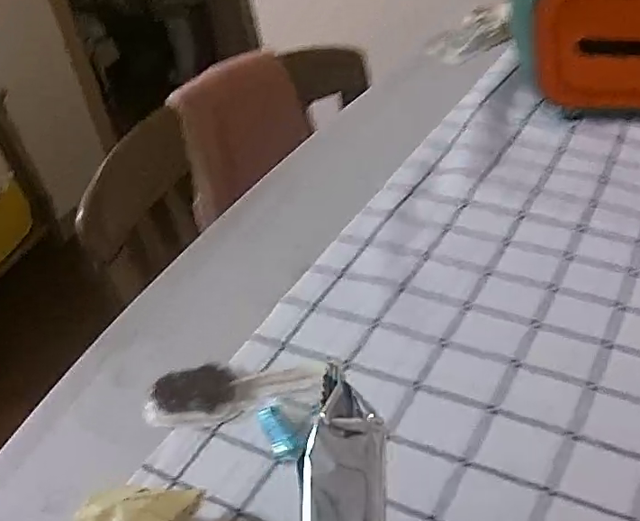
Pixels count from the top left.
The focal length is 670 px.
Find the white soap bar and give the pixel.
Not found
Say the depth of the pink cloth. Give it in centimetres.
79.4 cm
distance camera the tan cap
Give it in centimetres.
Tan cap not found
